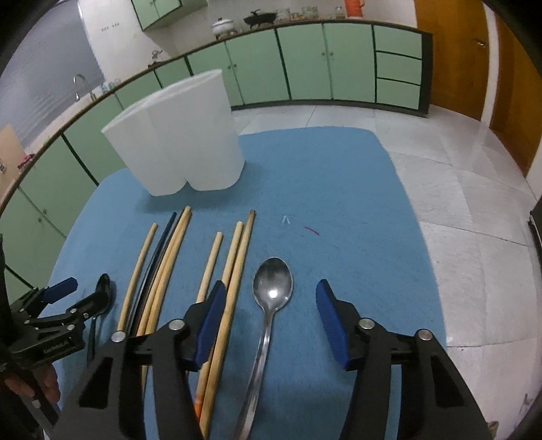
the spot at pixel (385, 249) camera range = 14.9cm
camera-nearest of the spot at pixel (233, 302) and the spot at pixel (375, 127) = The spot at pixel (233, 302)
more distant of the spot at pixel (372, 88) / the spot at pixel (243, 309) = The spot at pixel (372, 88)
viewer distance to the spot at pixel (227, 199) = 22.1cm
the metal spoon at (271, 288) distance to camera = 14.0cm
